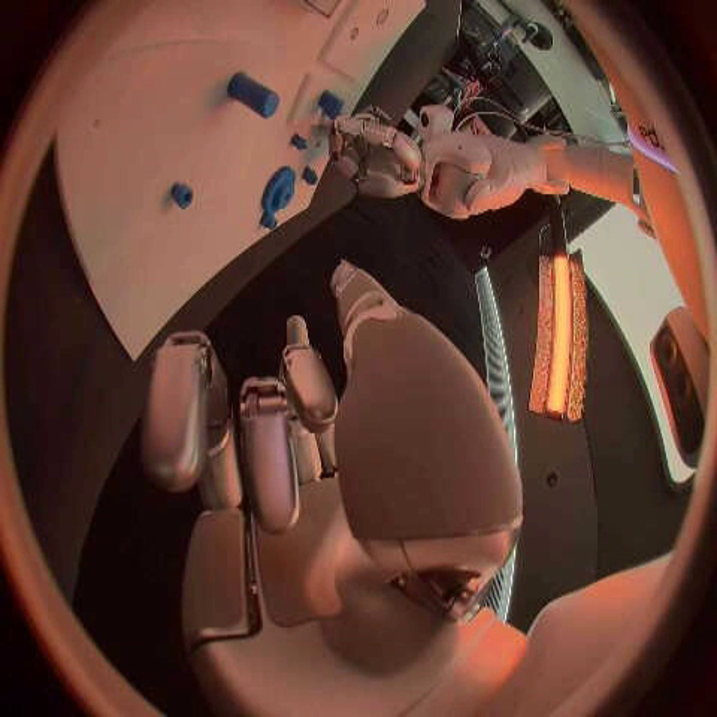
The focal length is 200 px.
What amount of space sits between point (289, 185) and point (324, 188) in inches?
9.14

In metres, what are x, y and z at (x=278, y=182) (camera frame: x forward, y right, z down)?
(0.218, -0.098, -0.185)

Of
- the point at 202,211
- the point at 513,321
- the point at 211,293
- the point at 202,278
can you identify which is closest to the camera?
the point at 202,211

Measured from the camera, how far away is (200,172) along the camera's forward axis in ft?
0.35

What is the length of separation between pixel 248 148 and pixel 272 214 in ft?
0.39

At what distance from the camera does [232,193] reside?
0.16 metres

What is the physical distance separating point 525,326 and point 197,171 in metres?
2.10

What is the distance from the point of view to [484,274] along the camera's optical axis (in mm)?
2167

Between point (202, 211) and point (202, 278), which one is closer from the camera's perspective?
point (202, 211)

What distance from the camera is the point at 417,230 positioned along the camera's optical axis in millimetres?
1743

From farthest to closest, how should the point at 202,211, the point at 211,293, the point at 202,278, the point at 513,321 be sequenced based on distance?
the point at 513,321 → the point at 211,293 → the point at 202,278 → the point at 202,211

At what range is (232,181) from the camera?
151 millimetres

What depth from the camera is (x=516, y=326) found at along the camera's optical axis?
1.48 m

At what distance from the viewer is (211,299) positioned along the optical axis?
0.886ft

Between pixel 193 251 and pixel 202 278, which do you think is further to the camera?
pixel 202 278

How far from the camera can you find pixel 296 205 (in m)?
0.34

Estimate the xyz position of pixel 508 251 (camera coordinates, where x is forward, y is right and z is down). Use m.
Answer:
(1.969, 1.972, -1.083)

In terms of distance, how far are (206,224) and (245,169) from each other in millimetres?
61

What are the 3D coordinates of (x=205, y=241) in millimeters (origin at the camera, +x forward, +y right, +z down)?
(170, -160, -102)

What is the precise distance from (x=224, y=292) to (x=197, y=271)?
12.4cm

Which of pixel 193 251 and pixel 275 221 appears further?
pixel 275 221

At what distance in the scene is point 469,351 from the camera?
1515 millimetres

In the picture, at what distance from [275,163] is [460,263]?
2.50 metres
